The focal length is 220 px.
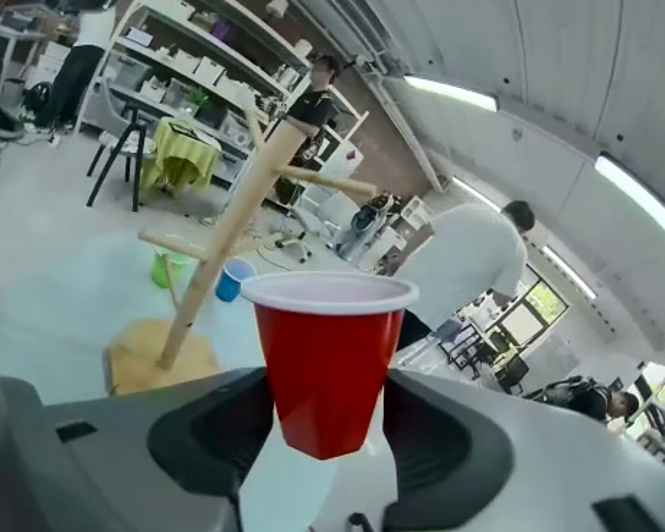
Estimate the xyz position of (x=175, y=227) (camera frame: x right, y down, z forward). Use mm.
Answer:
(-1276, -313, 1530)

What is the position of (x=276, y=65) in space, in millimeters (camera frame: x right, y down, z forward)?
(-772, -2772, 2315)

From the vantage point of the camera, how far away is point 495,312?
15.110ft

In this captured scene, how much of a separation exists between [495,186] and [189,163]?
180.29 inches

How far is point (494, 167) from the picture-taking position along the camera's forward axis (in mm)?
3104

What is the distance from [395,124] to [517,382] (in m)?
5.764

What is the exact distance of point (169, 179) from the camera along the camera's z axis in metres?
1.699

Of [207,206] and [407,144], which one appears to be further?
[407,144]

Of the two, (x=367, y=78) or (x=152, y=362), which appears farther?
(x=367, y=78)

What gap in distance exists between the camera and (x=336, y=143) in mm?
3047

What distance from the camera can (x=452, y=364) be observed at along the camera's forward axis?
3646 mm

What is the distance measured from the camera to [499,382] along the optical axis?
337.3 cm

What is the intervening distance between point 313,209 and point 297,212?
0.435 m

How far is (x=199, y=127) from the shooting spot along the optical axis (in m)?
2.021

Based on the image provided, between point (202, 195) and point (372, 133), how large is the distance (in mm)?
3442

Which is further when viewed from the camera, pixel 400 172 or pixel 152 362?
pixel 400 172

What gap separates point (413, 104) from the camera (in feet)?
10.899

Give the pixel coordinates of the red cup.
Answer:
(328, 359)
